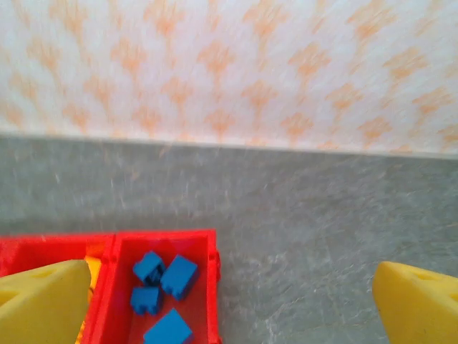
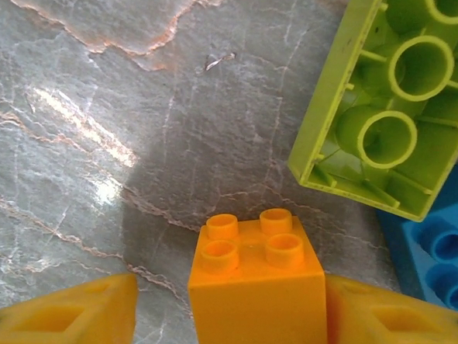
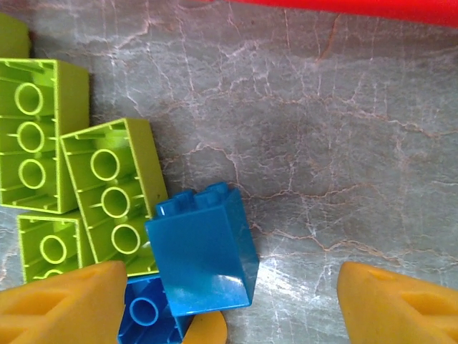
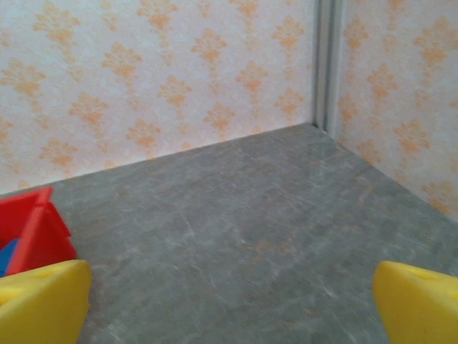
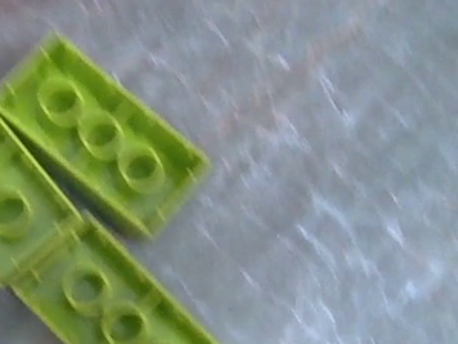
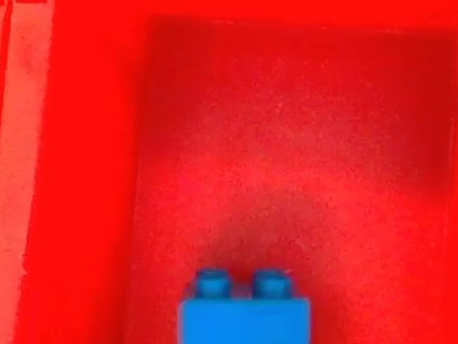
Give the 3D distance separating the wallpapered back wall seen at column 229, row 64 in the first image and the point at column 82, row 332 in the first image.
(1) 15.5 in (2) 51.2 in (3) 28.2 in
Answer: 1
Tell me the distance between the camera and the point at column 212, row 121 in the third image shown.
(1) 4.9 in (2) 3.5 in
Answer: 1
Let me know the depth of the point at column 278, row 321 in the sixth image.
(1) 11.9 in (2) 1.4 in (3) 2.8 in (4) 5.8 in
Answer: 4
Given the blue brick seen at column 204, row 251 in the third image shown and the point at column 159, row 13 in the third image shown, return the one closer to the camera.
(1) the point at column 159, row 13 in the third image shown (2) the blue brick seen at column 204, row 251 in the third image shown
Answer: 2
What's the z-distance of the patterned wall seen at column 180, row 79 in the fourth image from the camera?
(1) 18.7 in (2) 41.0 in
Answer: 1
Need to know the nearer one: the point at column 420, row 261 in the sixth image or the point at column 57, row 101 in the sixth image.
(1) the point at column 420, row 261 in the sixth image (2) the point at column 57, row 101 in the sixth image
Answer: 2
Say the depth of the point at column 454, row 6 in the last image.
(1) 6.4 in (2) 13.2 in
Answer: 1
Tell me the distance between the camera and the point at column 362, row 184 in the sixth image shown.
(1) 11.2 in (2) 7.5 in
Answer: 2
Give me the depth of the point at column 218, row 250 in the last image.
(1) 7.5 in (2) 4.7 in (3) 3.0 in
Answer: 1
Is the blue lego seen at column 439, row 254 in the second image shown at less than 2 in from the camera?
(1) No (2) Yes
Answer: 1
